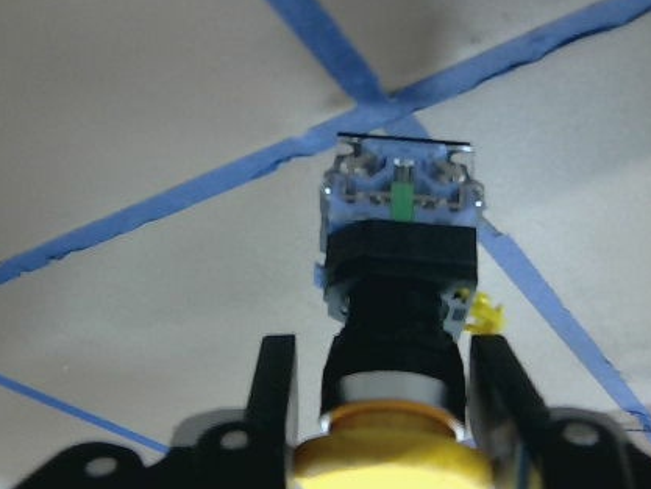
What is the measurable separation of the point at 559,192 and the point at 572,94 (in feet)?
0.134

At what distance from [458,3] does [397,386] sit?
8.5 cm

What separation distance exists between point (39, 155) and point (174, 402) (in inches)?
7.15

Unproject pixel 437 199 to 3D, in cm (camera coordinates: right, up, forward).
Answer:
(2.5, 1.0, 16.0)

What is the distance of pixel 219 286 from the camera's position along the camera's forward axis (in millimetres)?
267

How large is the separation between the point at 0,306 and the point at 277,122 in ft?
0.502

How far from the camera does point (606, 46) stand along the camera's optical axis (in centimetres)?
17.0

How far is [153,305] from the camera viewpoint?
27.9 cm

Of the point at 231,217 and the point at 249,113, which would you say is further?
the point at 231,217

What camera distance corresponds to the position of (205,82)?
183 millimetres

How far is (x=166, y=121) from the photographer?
19.5 centimetres

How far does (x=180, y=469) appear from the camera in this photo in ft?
0.351

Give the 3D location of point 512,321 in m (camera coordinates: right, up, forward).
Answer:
(0.072, -0.029, 0.283)

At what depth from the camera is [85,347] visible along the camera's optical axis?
311 mm

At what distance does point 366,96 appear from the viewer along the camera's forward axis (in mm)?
185

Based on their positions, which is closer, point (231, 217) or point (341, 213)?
point (341, 213)

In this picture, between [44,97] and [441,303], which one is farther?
[44,97]

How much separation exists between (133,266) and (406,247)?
0.437ft

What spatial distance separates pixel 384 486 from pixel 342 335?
1.16 inches

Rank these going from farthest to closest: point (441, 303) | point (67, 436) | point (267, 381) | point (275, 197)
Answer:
point (67, 436) → point (275, 197) → point (441, 303) → point (267, 381)

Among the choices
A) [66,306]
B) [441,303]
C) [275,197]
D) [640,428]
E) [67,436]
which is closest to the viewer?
[441,303]

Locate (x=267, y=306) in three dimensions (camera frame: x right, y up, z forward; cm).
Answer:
(-2.2, -2.3, 27.9)

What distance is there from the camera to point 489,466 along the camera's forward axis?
5.37 inches
